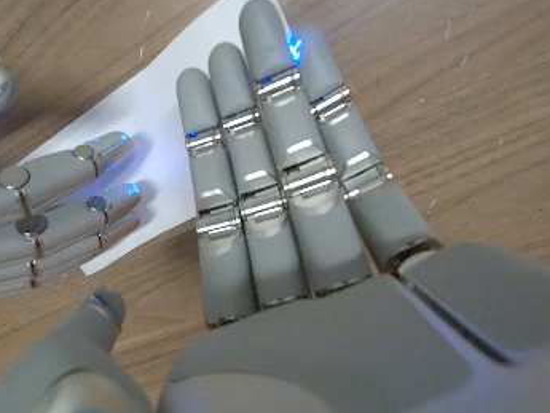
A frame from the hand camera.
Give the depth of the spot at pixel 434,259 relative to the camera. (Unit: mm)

~81 millimetres

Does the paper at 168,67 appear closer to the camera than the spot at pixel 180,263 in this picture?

Yes

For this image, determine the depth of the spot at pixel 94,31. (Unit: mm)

~186 millimetres

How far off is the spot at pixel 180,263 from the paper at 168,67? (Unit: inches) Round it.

~5 inches

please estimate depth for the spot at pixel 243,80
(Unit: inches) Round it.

~5 inches

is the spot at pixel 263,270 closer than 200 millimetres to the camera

Yes

